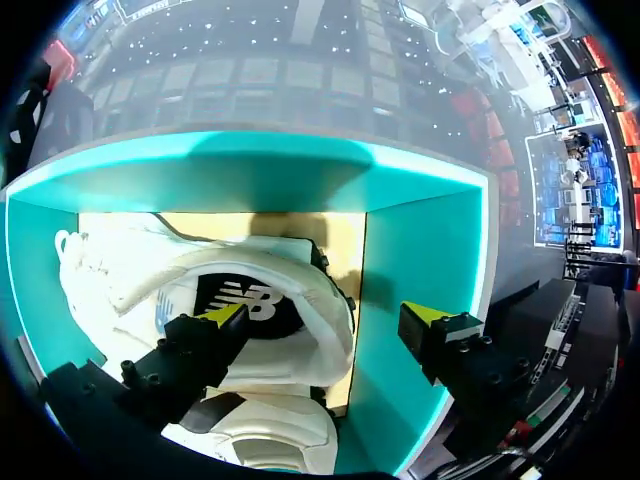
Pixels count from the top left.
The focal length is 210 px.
> How far is the spot at (289, 251) from me, looking through this camera, in meters?
0.176 metres
> How far is the spot at (176, 191) to the spot at (398, 362), in meters?
0.188 metres
> Please verify whether the lens is less than 0.6 metres from the spot at (453, 125). (Y/N)
Y
> How far from the spot at (293, 50) is the spot at (289, 251), in meters?
0.244 metres
> i need the depth for the spot at (176, 191)
In meters, please.
0.092 metres
> In terms of distance to the camera, which is greater: the spot at (293, 50) or the spot at (398, 362)?
the spot at (293, 50)
> Determine the additional camera distance of the spot at (415, 254) over the spot at (442, 336). In meters, please.
0.065 metres
